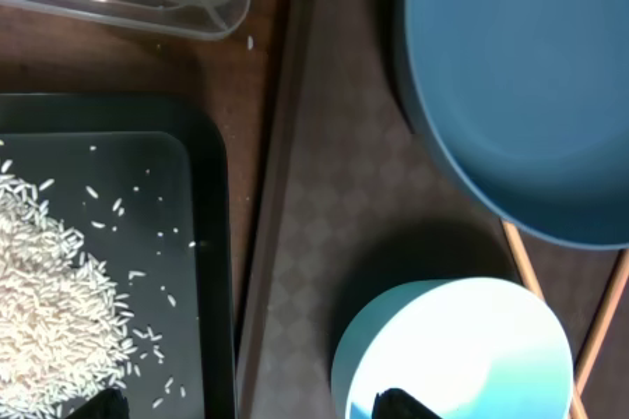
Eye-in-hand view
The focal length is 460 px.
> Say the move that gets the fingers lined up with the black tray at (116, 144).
left: 2.3 inches, then up: 1.1 inches
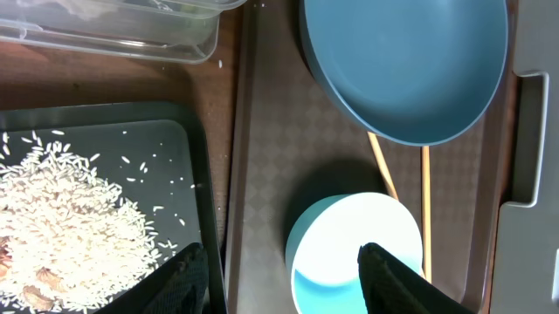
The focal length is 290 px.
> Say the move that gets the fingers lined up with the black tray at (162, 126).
left: 3.4 inches, then up: 0.1 inches
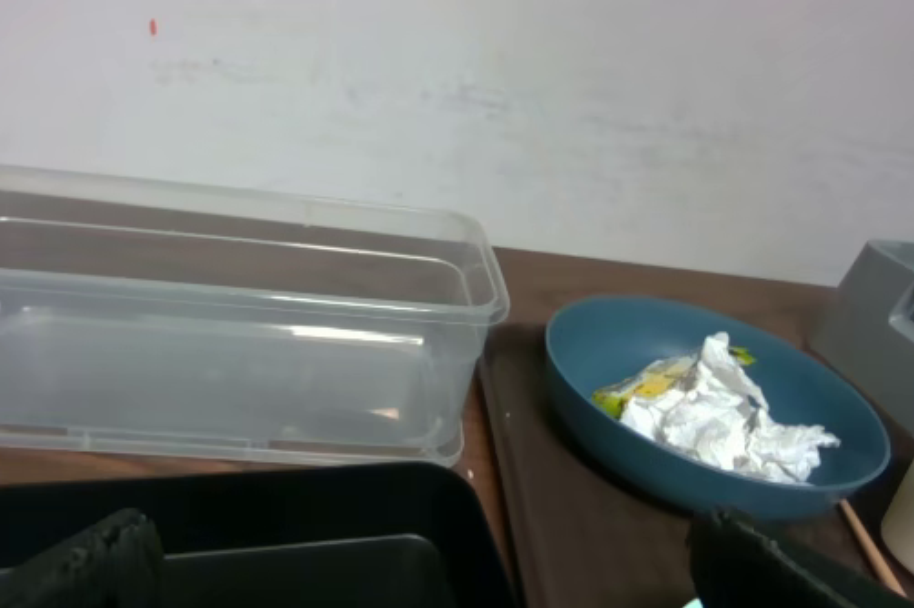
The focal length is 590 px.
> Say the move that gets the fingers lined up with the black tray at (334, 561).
left: 1.6 inches, then down: 5.6 inches
